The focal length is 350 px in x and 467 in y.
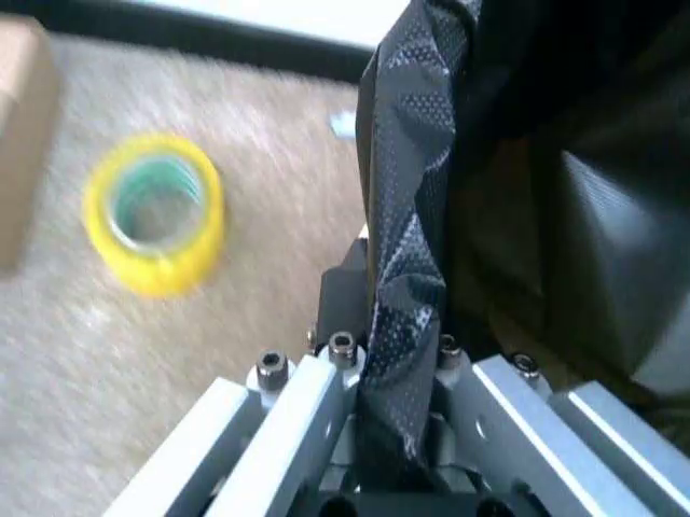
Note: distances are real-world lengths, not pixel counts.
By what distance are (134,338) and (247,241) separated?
129mm

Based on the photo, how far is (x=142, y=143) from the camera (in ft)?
1.155

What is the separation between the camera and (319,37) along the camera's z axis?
0.443 metres

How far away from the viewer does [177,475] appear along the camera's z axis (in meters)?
0.064

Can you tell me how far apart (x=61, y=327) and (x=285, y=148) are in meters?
0.266

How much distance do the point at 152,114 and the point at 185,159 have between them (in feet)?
0.326

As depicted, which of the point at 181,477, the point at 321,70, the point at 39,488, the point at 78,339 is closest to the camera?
the point at 181,477

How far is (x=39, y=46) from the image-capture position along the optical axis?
35.7 centimetres

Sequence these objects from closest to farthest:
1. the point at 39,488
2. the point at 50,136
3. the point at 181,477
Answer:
the point at 181,477, the point at 39,488, the point at 50,136

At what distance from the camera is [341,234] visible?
1.337ft

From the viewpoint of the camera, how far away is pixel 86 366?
30.9cm

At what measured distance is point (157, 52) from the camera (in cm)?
44.1

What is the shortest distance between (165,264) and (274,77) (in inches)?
9.80

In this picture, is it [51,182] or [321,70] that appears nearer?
[51,182]

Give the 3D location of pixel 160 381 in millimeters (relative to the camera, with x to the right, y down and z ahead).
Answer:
(-167, 83, 317)

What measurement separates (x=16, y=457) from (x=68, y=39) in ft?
1.178

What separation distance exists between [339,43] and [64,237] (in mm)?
350

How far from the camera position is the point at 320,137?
0.449 m

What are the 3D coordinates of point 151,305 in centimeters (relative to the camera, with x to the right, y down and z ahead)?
(-18.6, 3.3, 33.9)

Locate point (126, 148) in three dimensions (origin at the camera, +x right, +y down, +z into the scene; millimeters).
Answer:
(-216, -84, 346)

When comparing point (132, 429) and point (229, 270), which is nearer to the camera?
point (132, 429)

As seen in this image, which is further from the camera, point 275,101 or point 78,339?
point 275,101

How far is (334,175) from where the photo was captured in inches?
17.10
